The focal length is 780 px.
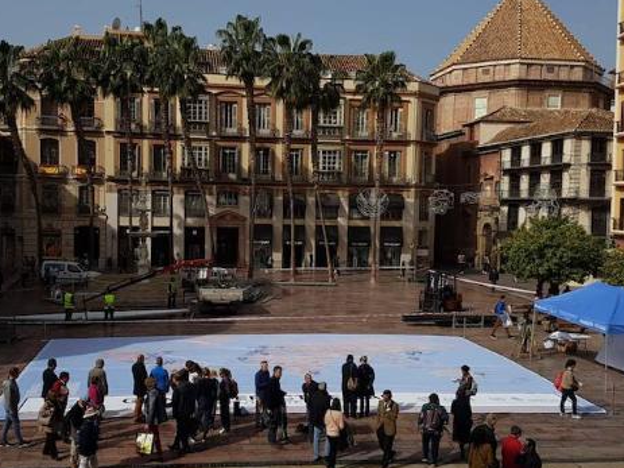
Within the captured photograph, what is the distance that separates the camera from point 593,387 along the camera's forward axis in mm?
22941

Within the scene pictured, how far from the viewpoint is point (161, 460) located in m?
15.4

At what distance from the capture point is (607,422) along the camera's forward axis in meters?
19.3

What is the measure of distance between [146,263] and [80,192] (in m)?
10.9

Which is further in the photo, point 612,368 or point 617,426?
point 612,368

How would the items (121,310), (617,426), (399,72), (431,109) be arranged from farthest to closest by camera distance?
(431,109)
(399,72)
(121,310)
(617,426)

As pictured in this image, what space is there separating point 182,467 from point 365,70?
4374 centimetres

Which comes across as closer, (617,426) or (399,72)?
(617,426)

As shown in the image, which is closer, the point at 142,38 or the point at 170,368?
the point at 170,368

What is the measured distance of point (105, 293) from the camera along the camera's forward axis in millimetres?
36674

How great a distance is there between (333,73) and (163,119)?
13.3 m

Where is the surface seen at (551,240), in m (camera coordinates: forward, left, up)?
(36.72, -11.14, -0.31)

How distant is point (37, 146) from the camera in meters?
59.2

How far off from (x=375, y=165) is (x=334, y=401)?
48.8 metres

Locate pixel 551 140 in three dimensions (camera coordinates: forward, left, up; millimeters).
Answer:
(61428, -18664, 7251)

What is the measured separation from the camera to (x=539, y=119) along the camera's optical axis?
71.3m

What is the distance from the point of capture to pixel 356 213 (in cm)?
6493

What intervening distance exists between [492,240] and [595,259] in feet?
105

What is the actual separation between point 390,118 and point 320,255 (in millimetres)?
12929

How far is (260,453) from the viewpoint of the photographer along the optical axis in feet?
52.9

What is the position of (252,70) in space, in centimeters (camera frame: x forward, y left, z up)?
(5178, 396, 1088)

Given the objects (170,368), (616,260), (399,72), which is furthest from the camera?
(399,72)

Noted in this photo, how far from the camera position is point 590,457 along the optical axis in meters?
16.5
